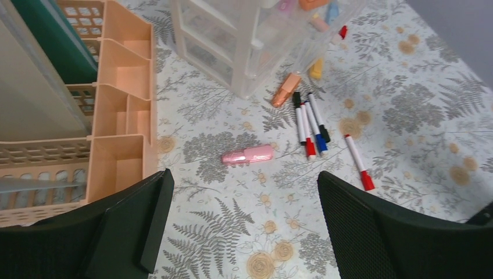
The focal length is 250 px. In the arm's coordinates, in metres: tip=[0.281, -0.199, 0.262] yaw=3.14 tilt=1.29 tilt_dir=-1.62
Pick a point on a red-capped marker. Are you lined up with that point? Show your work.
Red-capped marker: pixel (367, 180)
Going straight down, the gripper lands at: (222, 221)
Offset right in the image ≈ 0.241 m
Offset up in the image ≈ 0.068 m
Image right, in the arm's axes = (cos(yaw), sin(yaw)) = (cos(3.14), sin(3.14)) = (-1.000, 0.002)
Image up, in the arm's axes = (-sin(yaw), cos(yaw)) = (-0.002, -1.000)
Move = offset right * image right + offset up * image up = 0.241 * (-1.000, 0.002) + 0.068 * (-0.002, -1.000) = (-0.241, -0.068) m
Target = tip + move = (0.281, -0.199) + (-0.241, -0.068) = (0.040, -0.267) m
Length of the move = sqrt((-0.241)^2 + (-0.068)^2) = 0.250 m
Lined up (within 0.02 m)? 0.250 >= 0.02, so no
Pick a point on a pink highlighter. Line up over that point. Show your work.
Pink highlighter: pixel (261, 153)
Going straight down, the gripper lands at: (222, 221)
Offset right in the image ≈ 0.059 m
Offset up in the image ≈ 0.107 m
Image right, in the arm's axes = (cos(yaw), sin(yaw)) = (cos(3.14), sin(3.14)) = (-1.000, 0.002)
Image up, in the arm's axes = (-sin(yaw), cos(yaw)) = (-0.002, -1.000)
Move = offset right * image right + offset up * image up = 0.059 * (-1.000, 0.002) + 0.107 * (-0.002, -1.000) = (-0.059, -0.107) m
Target = tip + move = (0.281, -0.199) + (-0.059, -0.107) = (0.222, -0.306) m
Length of the move = sqrt((-0.059)^2 + (-0.107)^2) = 0.122 m
Already lined up (within 0.02 m)? 0.122 >= 0.02, so no
